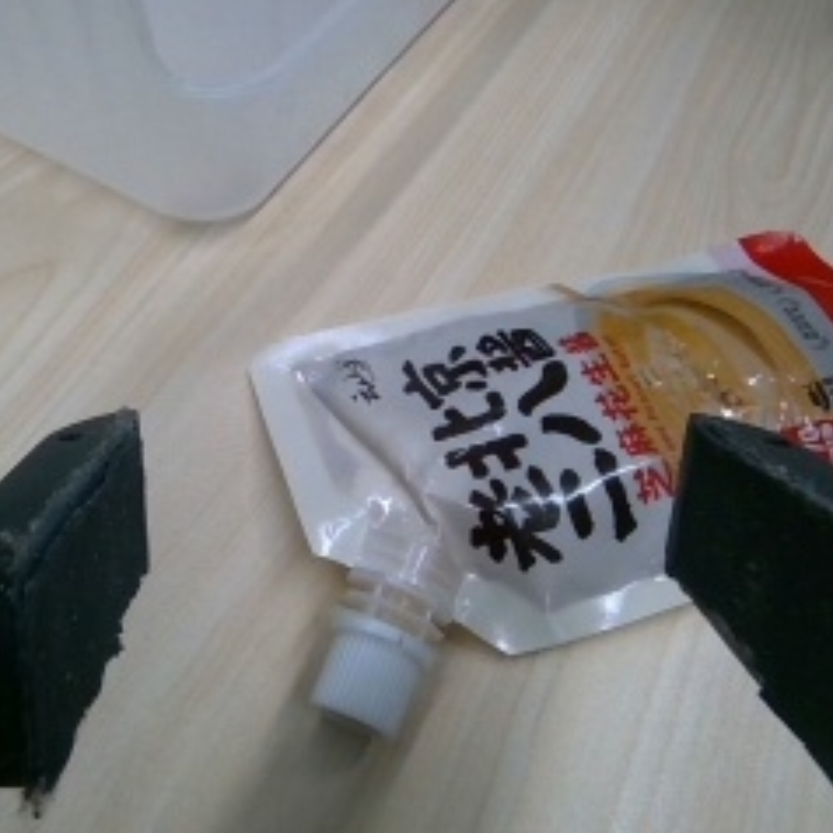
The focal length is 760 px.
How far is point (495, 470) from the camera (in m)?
0.160
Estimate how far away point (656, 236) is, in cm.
22.4
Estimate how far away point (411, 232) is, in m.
0.217
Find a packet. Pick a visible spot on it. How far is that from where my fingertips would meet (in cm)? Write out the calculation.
Where the fingertips would meet: pixel (408, 463), depth ≈ 11.4 cm
Packet: pixel (474, 421), depth ≈ 16.7 cm
Ahead = object depth - fingertip depth = 16.7 - 11.4 = 5.3 cm
Right of the fingertips ≈ 1.9 cm
Down from the fingertips ≈ -0.6 cm
Straight-line distance = √(ahead² + right² + down²) = √(5.3² + 1.9² + (-0.6)²) = 5.7 cm
